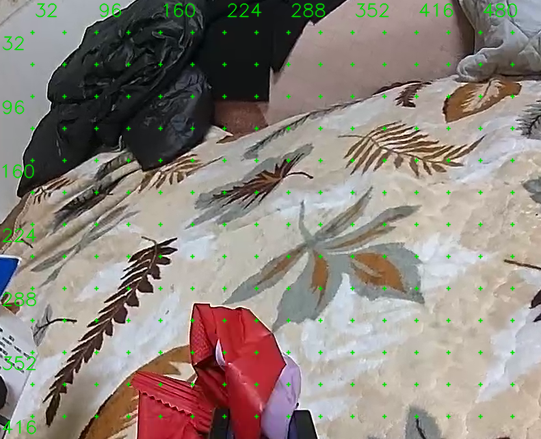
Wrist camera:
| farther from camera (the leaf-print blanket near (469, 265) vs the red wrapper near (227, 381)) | leaf-print blanket |
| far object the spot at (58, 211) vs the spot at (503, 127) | spot at (58, 211) |
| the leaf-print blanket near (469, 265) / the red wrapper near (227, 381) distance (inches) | 8.7 |
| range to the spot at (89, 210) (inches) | 23.8 |
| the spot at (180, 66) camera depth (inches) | 26.8 |
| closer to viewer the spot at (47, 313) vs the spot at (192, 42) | spot at (47, 313) |
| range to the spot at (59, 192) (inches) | 28.5 |
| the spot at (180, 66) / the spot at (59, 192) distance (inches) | 12.5 |
